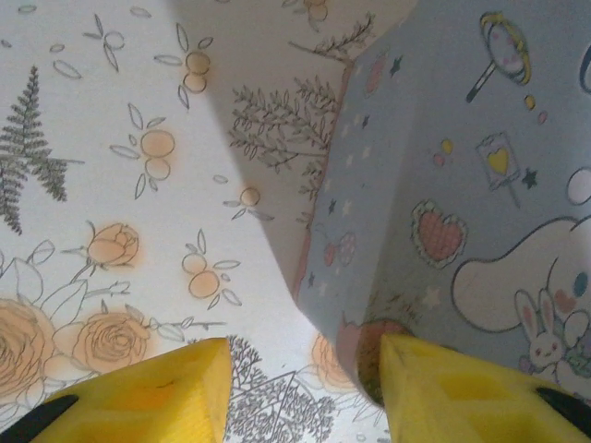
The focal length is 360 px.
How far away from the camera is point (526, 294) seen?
0.107m

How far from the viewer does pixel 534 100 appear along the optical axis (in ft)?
0.332

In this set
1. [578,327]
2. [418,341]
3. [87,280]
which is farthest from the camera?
[87,280]

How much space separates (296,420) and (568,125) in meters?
0.160

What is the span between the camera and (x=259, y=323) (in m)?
0.162

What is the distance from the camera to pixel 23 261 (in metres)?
0.135

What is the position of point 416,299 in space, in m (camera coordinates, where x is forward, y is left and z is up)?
(0.097, -0.032, -0.021)

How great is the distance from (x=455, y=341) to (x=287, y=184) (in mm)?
93

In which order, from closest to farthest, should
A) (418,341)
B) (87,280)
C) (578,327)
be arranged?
1. (418,341)
2. (578,327)
3. (87,280)

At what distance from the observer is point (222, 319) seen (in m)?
0.157

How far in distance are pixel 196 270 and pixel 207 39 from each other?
9.7 centimetres

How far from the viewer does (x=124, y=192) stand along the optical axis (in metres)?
0.143

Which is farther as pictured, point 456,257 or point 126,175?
point 126,175

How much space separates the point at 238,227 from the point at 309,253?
0.033 m

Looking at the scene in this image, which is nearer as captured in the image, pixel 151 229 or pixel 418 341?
pixel 418 341

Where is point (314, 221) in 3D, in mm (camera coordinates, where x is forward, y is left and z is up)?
(162, -7, 0)

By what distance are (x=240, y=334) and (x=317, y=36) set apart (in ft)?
0.450

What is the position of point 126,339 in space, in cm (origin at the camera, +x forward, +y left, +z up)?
(14.7, 7.1, -4.8)

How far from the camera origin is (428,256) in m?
0.097

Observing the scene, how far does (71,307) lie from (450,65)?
0.157m

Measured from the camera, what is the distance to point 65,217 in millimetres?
138

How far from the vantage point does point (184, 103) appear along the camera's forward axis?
147mm

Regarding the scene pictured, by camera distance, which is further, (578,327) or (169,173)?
(169,173)
